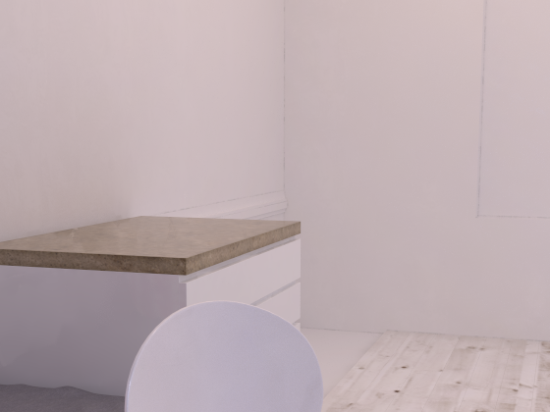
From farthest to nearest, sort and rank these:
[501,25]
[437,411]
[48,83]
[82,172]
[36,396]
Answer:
[501,25]
[437,411]
[82,172]
[48,83]
[36,396]

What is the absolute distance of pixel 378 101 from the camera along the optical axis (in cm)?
509

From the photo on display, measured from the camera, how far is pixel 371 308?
520 centimetres

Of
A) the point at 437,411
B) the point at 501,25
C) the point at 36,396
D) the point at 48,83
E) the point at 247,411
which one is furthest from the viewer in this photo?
the point at 501,25

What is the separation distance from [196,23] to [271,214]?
1.40m

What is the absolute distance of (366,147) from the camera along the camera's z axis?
16.9ft

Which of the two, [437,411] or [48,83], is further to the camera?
[437,411]

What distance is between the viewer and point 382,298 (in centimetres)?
517

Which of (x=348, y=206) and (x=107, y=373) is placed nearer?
(x=107, y=373)

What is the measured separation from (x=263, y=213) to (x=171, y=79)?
4.31 feet

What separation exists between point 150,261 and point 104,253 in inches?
5.6

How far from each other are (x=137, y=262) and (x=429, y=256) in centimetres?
305

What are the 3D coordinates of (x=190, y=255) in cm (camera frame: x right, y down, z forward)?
(-22, 13, 231)

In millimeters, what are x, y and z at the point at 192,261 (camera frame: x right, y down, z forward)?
(-218, 147, 2294)

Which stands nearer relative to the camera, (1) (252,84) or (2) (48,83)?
(2) (48,83)

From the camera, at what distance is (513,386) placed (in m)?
4.00

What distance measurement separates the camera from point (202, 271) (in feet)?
7.93

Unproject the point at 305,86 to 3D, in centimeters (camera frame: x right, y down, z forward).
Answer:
(18, -70, 523)

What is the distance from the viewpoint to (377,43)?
507 cm

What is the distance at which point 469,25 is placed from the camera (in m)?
4.90

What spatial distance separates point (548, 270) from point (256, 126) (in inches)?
71.9

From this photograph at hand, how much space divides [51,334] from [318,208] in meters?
3.00

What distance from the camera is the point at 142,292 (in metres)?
2.30
